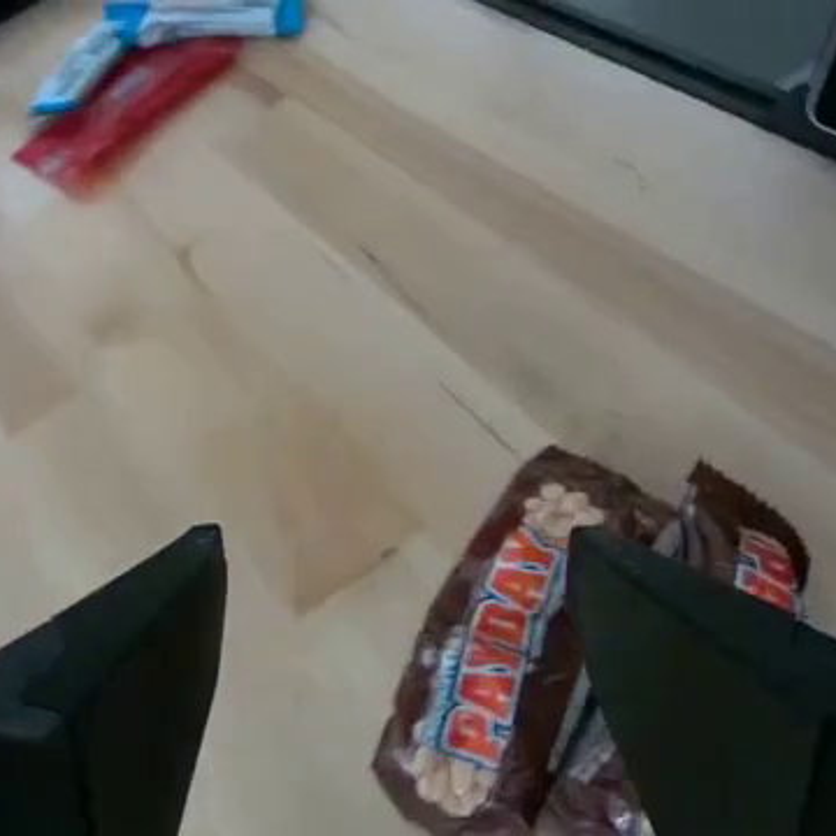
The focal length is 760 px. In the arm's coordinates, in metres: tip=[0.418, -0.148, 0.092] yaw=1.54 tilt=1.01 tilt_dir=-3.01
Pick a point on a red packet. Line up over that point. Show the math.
Red packet: at (128, 105)
Spot straight below the gripper: (457, 701)
Offset right in the image: about -0.125 m
Offset up in the image: about 0.277 m
Image right, in the arm's axes = (cos(yaw), sin(yaw)) = (cos(1.54), sin(1.54)) = (0.031, 1.000)
Image up, in the arm's axes = (-sin(yaw), cos(yaw)) = (-1.000, 0.031)
Move = offset right * image right + offset up * image up = -0.125 * (0.031, 1.000) + 0.277 * (-1.000, 0.031) = (-0.281, -0.116) m
Goal = tip + move = (0.418, -0.148) + (-0.281, -0.116) = (0.137, -0.264) m
Length of the move = sqrt((-0.281)^2 + (-0.116)^2) = 0.304 m
Lined up before moving (within 0.02 m)? 0.304 >= 0.02, so no
